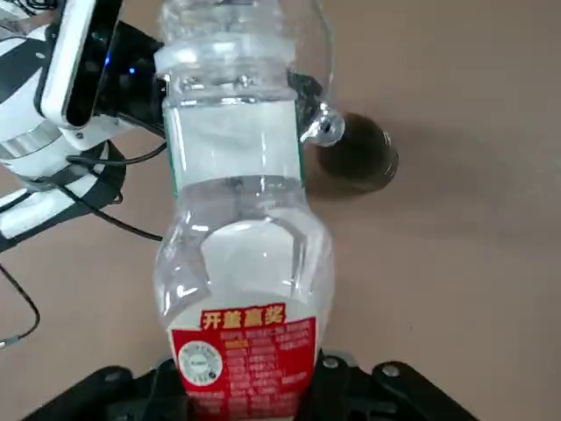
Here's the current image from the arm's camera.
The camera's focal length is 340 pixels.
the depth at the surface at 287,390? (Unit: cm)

About 9.4 centimetres.

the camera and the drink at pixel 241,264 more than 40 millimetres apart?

Yes.

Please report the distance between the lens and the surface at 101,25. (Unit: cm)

About 24.9 centimetres.

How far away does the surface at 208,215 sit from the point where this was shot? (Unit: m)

About 0.098 metres.

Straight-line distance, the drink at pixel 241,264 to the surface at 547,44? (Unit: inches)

About 21.5 inches.

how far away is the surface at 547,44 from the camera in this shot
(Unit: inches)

About 17.2 inches.

